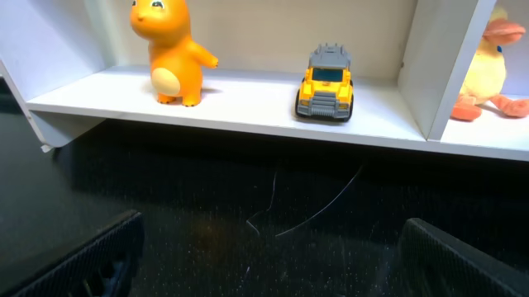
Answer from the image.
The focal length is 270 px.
**Question:** If I poke the yellow plush duck on its right side, will it slide toward the centre of the photo?
**Answer:** yes

**Question:** Which way should I push the yellow plush duck to get it closer to the yellow toy truck: left or right, from the camera's view?
**Answer:** left

